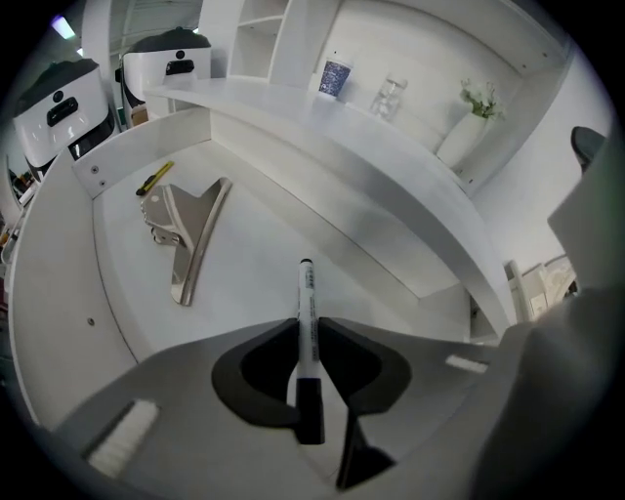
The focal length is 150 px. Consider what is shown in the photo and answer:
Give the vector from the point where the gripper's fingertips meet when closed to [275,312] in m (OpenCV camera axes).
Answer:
(-0.039, 0.011, 0.025)

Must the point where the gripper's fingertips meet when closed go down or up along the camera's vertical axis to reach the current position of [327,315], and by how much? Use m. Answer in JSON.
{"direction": "down", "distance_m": 0.020}

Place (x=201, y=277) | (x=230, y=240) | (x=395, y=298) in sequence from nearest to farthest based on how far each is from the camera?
(x=201, y=277), (x=230, y=240), (x=395, y=298)

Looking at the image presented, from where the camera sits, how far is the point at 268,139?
0.181 m

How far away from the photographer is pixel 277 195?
0.707ft

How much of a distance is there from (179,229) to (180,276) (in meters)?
0.053

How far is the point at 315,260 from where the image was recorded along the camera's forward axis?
0.177 meters

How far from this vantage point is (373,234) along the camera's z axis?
0.181 metres

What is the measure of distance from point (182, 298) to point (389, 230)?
0.768 ft

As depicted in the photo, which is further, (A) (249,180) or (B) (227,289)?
(A) (249,180)

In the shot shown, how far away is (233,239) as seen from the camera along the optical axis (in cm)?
16.1

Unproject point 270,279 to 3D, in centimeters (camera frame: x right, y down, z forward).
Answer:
(-3.9, 3.5, 15.1)

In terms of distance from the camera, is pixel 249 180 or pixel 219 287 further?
pixel 249 180

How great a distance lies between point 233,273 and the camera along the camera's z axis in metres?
0.142

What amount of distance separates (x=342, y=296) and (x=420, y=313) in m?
0.137

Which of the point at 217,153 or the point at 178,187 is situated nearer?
the point at 178,187

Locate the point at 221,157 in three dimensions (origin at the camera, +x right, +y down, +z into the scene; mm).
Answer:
(-164, -168, 229)

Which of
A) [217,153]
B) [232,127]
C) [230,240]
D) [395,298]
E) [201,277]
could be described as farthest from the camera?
[217,153]

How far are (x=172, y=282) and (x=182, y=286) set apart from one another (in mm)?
12

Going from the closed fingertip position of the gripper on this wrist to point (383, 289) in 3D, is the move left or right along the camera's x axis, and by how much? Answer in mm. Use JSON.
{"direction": "right", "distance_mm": 94}

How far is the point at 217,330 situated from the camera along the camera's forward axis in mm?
111

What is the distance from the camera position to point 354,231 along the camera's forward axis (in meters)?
0.196

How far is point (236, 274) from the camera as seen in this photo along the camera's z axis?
142 millimetres

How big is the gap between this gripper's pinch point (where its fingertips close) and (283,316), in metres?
0.043

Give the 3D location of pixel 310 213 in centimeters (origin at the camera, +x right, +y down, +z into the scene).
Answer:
(0.3, -4.9, 21.4)

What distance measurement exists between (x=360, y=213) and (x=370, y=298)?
107mm

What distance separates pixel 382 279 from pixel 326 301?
0.299 feet
